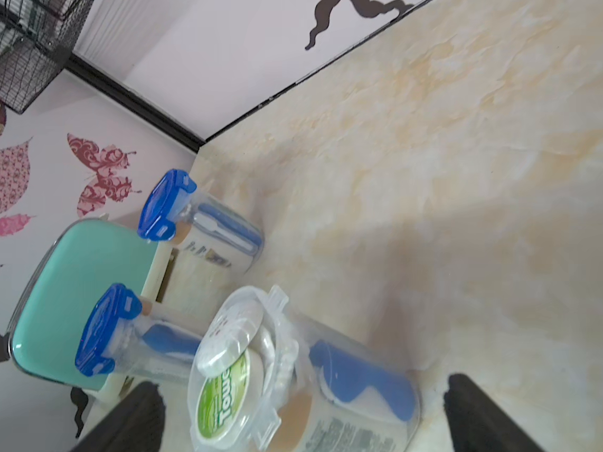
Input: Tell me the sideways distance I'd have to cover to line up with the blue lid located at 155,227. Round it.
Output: 17 cm to the left
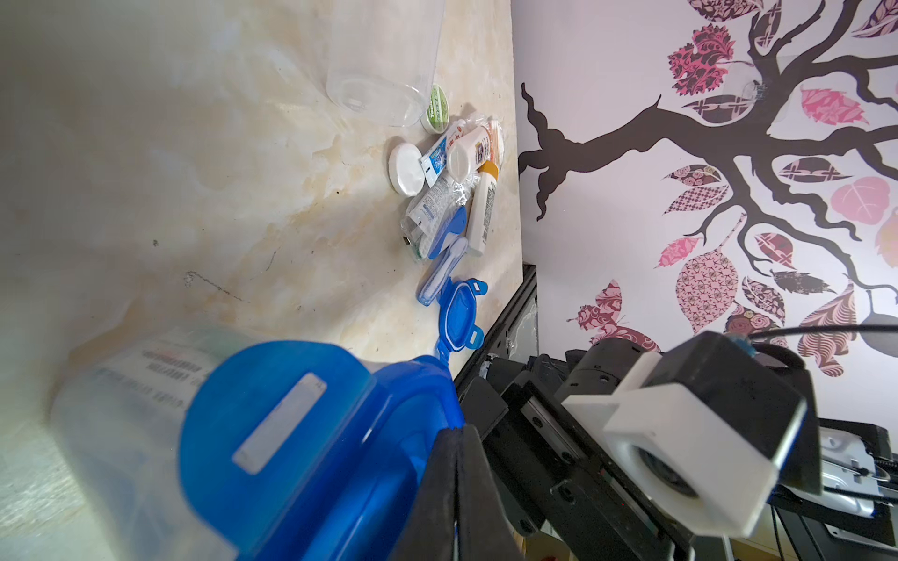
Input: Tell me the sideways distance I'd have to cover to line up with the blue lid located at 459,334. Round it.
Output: 1 cm to the right
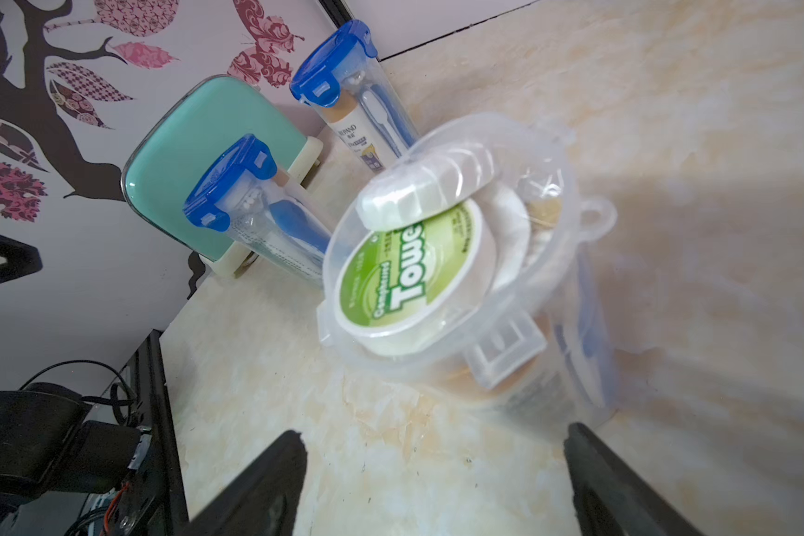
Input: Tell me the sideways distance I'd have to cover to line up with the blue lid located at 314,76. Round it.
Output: 11 cm to the left
